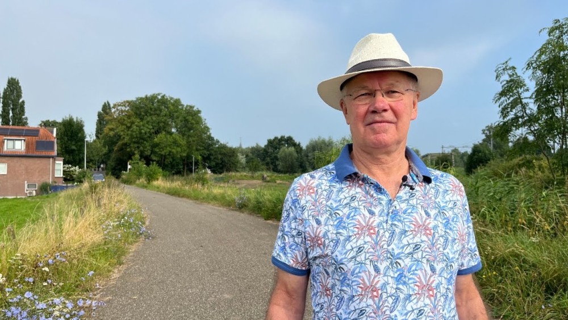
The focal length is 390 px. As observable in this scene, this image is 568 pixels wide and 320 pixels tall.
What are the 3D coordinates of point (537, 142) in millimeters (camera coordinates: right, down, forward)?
(4723, -318, 7266)

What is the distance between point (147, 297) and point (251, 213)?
712 cm

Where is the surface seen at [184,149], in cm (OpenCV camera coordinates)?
(-1155, -119, 4534)

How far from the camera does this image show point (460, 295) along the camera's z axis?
1.54m

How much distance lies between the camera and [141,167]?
36656 millimetres

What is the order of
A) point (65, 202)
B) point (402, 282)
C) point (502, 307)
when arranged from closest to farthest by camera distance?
point (402, 282)
point (502, 307)
point (65, 202)

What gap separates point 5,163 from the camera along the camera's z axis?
35.0 metres

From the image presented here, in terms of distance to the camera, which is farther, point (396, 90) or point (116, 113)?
point (116, 113)

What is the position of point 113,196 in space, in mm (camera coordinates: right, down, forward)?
(-4476, 956, 10242)

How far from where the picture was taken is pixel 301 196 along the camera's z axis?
1460 millimetres

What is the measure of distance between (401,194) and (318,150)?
28.0 feet

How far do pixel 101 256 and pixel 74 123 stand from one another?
51.5 m

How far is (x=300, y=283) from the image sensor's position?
1445 millimetres

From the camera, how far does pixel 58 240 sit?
5.01 meters

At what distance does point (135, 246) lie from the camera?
706 centimetres

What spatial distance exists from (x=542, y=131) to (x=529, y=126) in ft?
1.16

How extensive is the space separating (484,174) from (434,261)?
250 inches

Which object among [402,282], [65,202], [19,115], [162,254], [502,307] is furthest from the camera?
[19,115]

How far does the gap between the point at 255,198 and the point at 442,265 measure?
10327mm

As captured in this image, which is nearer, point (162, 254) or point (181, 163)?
point (162, 254)

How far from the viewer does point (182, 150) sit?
4497 cm

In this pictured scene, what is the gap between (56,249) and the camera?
4723mm
